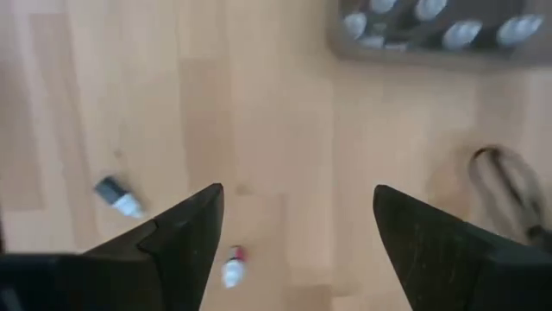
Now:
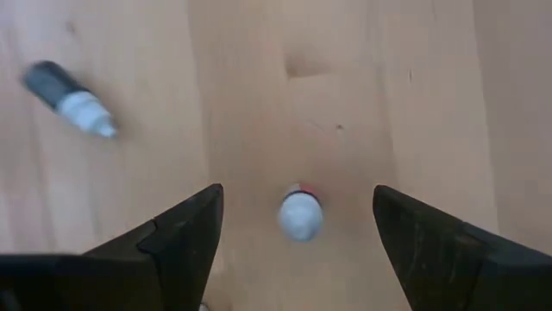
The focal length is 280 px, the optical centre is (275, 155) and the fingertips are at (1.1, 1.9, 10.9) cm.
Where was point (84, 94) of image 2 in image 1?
[126, 196]
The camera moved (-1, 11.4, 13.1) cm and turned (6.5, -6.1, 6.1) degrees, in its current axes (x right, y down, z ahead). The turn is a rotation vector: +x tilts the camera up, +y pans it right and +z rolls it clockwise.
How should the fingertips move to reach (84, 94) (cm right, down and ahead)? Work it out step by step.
Match in image 1: (126, 196)
Lens distortion: small
Without the rotation = (126, 196) rotated by (-6.5, 6.1, -6.1) degrees = (166, 240)
Disparity in y = 240 - 94 = 146 px
Pixels from centre = 240 - 155 = 85 px
Depth = (focal length * move down - pixels from centre * move ahead) / disparity = (280 * 11.4 - 85 * 13.1) / 146 = (3192 - 1113.5) / 146 = 2078.5 / 146 = 14.2 cm
Right of the camera = (x - centre x) * depth / focal length = (84 - 275) * 14.2 / 280 = -9.7 cm
Down from the camera = (y - centre y) * depth / focal length = (94 - 155) * 14.2 / 280 = -3.1 cm
Offset = (right, down, depth) - fingertips = (-9.7, -3.1, 14.2) - (1.1, 1.9, 10.9) = (-10.8, -5.0, 3.3) cm
Would closing now pinch that exact spot? no
